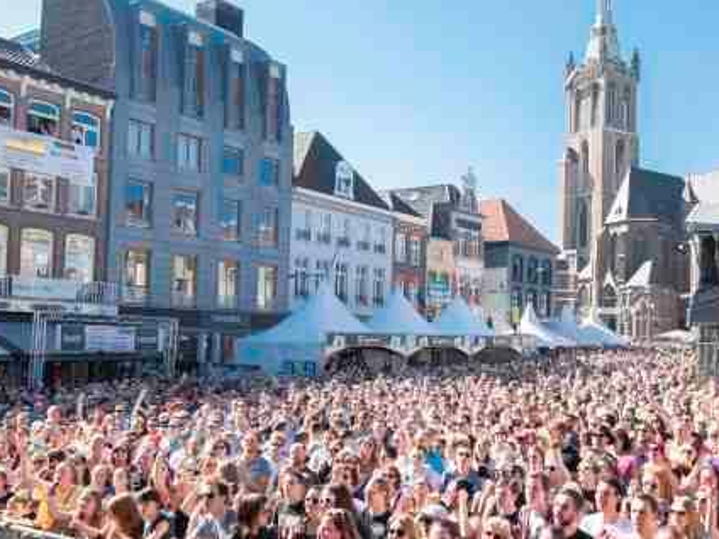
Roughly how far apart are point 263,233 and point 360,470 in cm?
3223

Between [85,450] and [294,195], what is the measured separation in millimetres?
33907

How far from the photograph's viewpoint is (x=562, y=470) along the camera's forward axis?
882cm

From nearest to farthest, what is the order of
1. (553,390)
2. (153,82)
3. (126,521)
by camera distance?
1. (126,521)
2. (553,390)
3. (153,82)

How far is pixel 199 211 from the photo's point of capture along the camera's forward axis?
3818 cm

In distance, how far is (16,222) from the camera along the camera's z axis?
30.9m

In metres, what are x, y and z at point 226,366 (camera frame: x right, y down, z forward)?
(-5.67, 4.33, 36.82)

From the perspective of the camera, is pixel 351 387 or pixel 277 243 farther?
pixel 277 243

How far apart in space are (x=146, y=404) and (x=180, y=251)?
62.2 ft

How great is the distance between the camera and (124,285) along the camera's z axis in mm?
34530

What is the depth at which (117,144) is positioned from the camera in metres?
34.9

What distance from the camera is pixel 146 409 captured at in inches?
688

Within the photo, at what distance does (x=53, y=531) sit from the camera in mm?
7870

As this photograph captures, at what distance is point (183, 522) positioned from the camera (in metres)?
8.10

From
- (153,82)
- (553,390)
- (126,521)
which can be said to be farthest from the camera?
(153,82)

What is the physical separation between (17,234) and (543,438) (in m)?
25.0

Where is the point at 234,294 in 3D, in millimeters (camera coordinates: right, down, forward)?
(-5672, 1210, 39543)

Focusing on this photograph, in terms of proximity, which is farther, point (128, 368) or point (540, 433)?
point (128, 368)

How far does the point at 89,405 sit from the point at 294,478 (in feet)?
42.4

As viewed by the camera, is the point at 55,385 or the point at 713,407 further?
the point at 55,385

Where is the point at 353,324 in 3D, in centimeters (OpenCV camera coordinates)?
(-11, 212, 3122)

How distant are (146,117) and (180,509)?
97.3ft

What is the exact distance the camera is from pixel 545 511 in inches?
290
